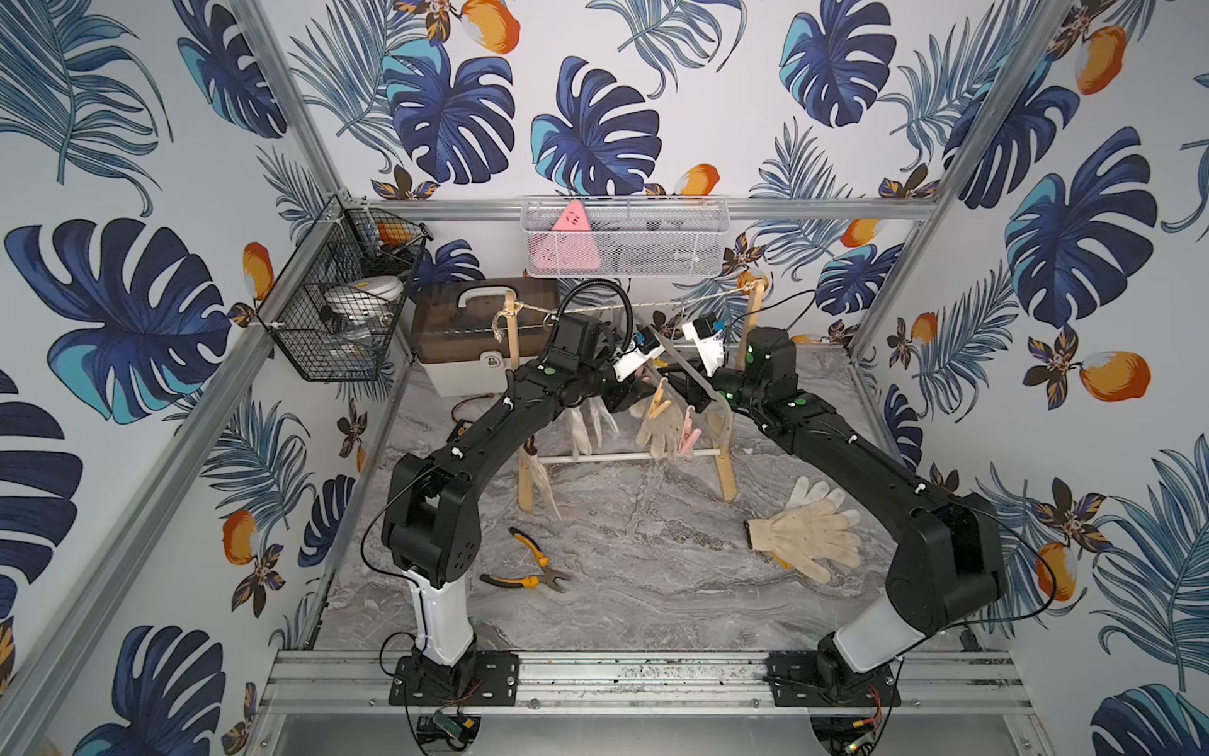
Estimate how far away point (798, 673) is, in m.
0.764
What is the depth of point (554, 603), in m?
0.842
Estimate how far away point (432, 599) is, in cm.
55.1
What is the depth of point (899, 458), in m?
1.086
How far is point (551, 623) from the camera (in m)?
0.819
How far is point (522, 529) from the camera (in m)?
0.925
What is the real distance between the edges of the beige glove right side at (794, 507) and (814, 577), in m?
0.131
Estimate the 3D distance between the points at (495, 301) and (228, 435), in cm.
53.8
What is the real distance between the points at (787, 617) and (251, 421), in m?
0.942
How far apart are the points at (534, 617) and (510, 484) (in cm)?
27.5
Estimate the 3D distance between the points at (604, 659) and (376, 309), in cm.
72.3
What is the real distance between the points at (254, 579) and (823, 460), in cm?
85.8
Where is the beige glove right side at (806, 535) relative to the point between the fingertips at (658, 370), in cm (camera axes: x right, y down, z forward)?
29.5, 31.1, 9.6
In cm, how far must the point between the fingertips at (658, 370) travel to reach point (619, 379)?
8.5
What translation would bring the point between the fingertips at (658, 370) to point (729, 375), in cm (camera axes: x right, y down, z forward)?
9.9, 1.3, -8.7
